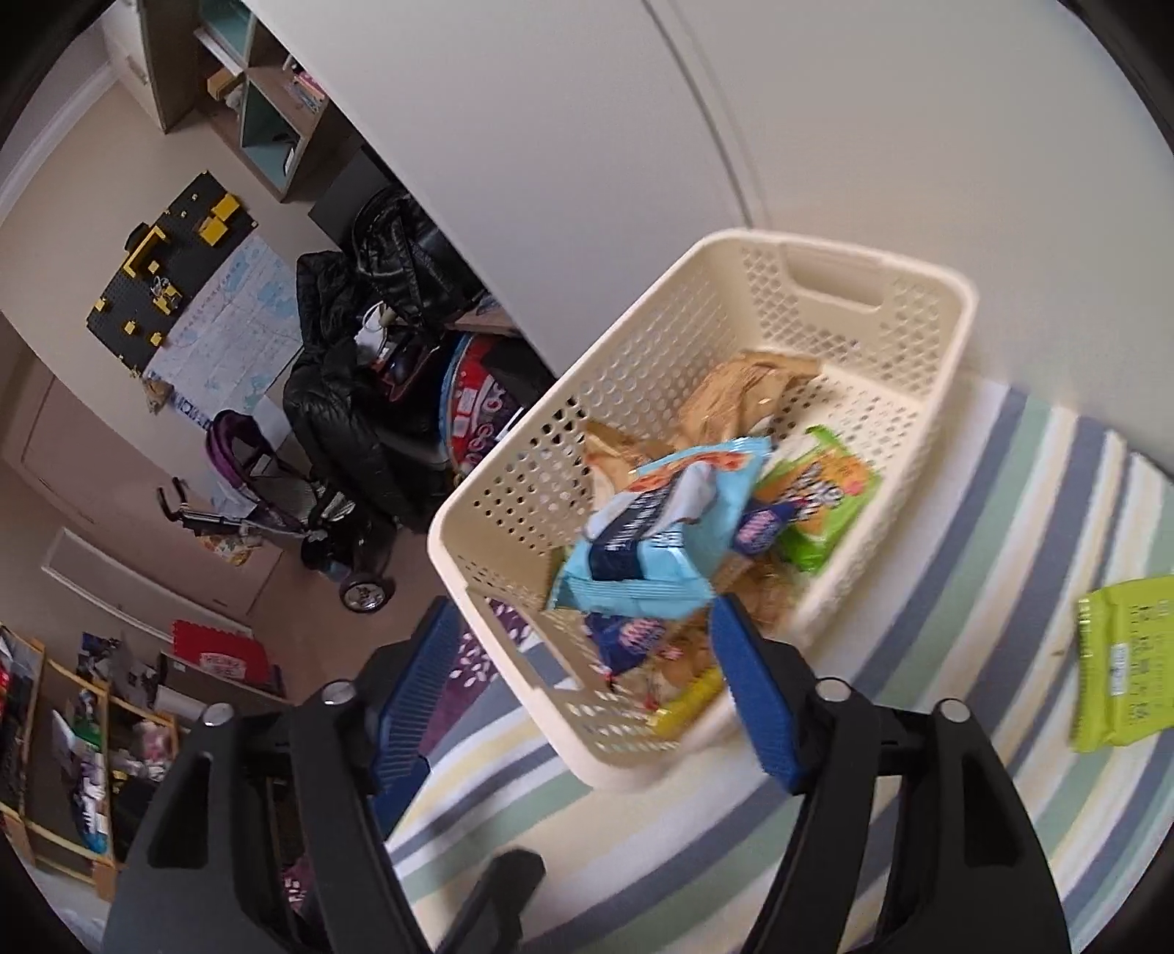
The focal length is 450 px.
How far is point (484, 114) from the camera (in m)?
0.30
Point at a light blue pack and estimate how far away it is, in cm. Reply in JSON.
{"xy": [650, 551], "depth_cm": 16.4}
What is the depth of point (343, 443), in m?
1.00
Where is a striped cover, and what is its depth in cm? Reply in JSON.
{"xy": [943, 610], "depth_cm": 17.9}
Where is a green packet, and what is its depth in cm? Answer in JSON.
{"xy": [829, 481], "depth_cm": 22.5}
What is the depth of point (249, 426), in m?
1.38
